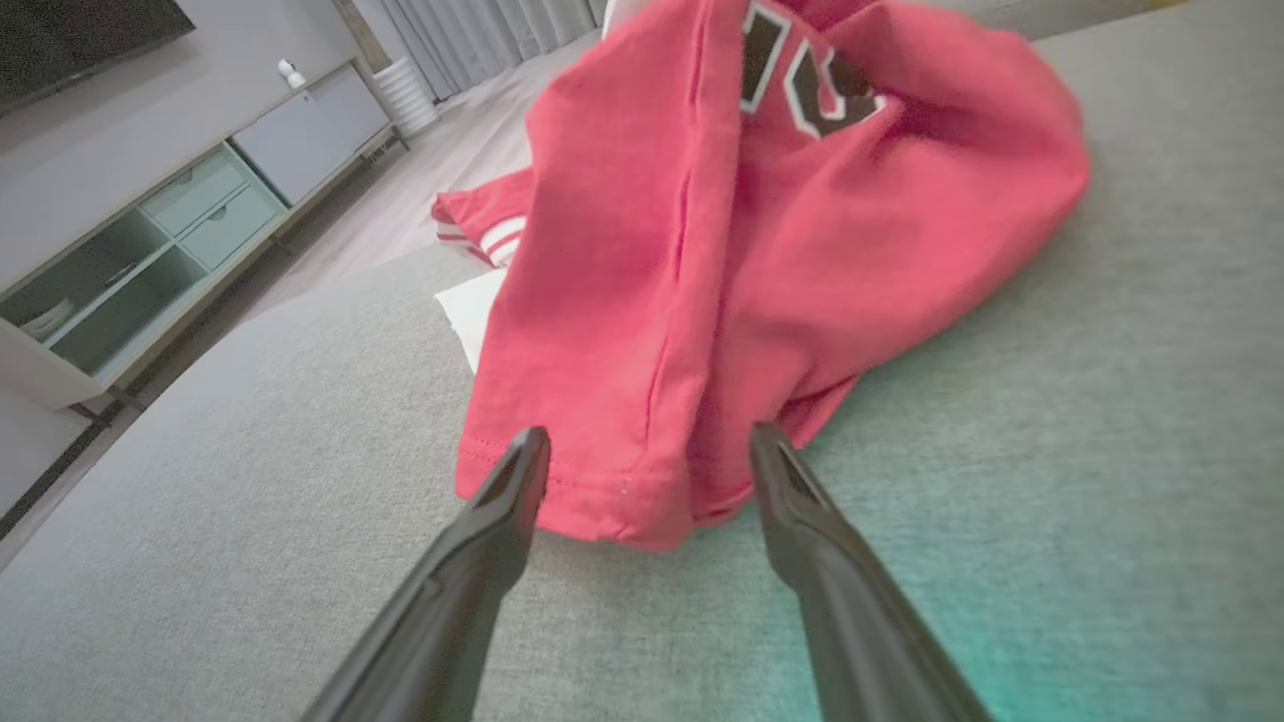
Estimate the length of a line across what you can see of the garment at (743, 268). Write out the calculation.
Real size ≈ 11.4 cm
Edges: (570, 67), (849, 391)
Apparent size = sqrt((849 - 570)^2 + (391 - 67)^2) = 428 px
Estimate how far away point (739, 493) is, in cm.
11.5
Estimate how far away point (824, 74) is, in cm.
16.4
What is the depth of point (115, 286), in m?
1.521
